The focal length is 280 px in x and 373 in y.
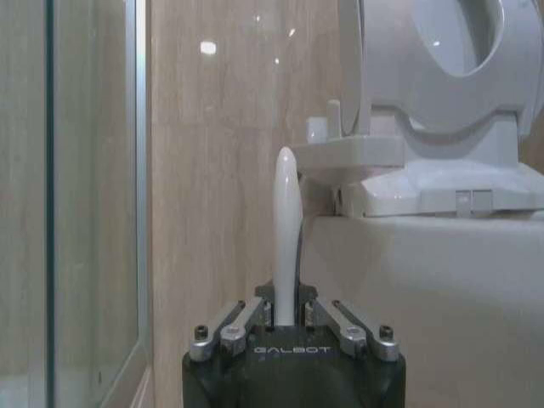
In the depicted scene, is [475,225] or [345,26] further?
[345,26]

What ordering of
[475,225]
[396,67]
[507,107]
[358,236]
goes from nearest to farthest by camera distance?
[475,225]
[358,236]
[396,67]
[507,107]

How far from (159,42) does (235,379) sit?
0.795m

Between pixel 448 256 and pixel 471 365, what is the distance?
0.081 metres

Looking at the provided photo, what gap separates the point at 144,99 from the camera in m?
0.717

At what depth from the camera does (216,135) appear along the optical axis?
758 millimetres

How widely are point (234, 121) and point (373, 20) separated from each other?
1.368 ft

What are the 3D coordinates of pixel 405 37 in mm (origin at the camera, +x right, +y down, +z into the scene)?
(231, -220, 474)

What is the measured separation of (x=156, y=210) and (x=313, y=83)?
1.716 feet

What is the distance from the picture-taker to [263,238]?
77.1 centimetres

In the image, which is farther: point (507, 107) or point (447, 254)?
point (507, 107)

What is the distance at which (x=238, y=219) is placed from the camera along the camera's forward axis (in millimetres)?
756

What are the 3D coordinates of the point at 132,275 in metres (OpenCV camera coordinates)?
(-0.345, 0.127, 0.678)

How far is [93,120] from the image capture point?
1.665ft

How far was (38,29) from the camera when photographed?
33.4cm

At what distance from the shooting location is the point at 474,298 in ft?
0.865

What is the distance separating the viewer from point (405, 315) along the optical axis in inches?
12.97

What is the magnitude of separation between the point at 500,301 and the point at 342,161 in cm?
17.8

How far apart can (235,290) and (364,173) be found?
19.51 inches

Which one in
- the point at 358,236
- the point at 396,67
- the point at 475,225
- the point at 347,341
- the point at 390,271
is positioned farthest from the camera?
the point at 396,67

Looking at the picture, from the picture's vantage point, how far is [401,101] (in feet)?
1.583

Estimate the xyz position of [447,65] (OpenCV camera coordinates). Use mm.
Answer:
(375, -227, 585)

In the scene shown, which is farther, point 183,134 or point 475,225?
point 183,134
